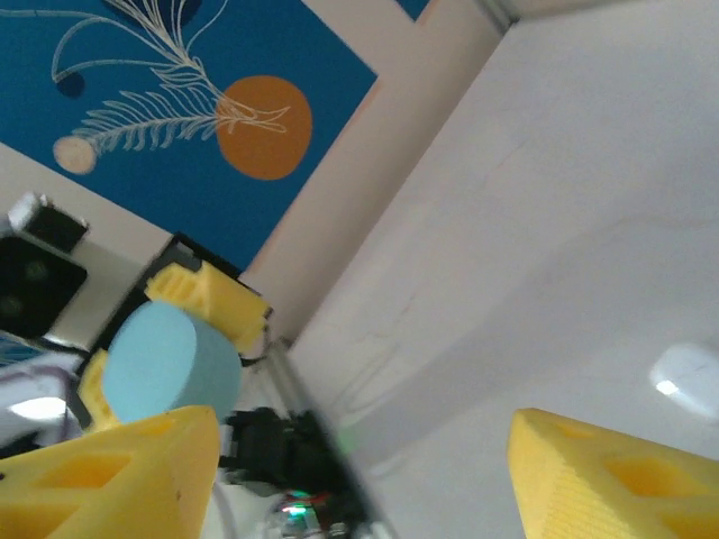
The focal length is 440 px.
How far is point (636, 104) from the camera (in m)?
0.495
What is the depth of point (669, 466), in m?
0.067
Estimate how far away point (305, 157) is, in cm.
75.2
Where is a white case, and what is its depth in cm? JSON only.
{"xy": [688, 371], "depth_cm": 34.1}
